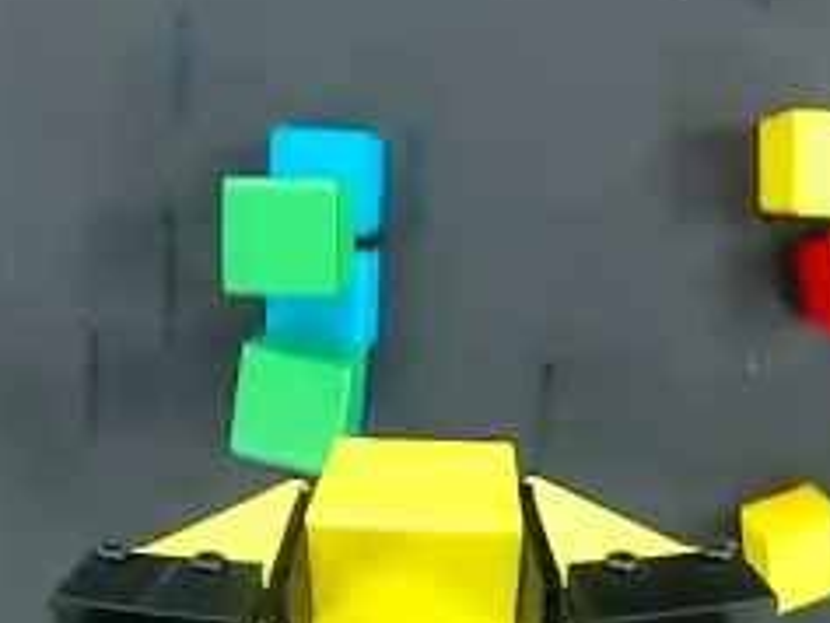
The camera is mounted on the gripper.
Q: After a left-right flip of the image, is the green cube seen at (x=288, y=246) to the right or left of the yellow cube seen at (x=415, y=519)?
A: right
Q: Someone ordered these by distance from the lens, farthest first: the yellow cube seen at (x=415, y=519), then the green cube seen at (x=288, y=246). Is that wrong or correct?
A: wrong
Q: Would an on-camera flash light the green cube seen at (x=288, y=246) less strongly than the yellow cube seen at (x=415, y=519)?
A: yes
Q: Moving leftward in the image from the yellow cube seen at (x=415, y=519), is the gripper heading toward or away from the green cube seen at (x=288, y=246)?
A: toward
